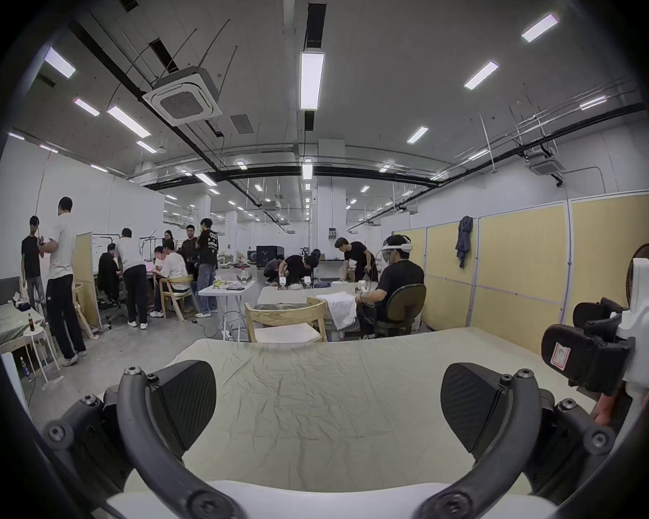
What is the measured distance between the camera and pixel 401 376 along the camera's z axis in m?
0.770

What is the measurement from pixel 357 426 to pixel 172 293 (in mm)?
3222

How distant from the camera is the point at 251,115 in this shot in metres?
4.865

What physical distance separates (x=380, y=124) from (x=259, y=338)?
6.890 meters

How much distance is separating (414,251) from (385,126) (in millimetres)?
5069

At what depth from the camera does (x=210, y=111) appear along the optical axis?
2306mm

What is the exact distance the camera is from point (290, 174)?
6.156 meters

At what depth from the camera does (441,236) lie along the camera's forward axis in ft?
7.292

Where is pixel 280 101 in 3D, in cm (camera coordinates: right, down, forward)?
(-124.8, -433.9, 435.7)

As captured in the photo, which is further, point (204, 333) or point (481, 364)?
point (204, 333)

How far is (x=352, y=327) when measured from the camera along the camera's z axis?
7.330ft

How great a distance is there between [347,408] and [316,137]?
7810 mm

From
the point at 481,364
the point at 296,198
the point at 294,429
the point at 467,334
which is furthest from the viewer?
the point at 296,198

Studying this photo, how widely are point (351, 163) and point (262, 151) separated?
10.383ft

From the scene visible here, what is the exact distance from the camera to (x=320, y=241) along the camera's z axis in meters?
6.729

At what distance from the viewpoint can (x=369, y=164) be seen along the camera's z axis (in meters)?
6.922

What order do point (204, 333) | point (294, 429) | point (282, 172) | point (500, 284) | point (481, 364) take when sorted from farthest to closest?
point (282, 172) > point (204, 333) > point (500, 284) > point (481, 364) > point (294, 429)

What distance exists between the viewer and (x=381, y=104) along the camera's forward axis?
4422mm

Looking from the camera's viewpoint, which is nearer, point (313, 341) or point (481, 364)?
point (481, 364)

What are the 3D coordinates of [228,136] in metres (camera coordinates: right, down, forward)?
(-3.436, -4.402, 5.824)

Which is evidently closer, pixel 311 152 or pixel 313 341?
pixel 313 341

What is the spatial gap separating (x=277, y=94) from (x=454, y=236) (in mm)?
5313

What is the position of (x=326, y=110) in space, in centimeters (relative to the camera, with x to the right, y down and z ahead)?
(1.6, -447.6, 495.5)
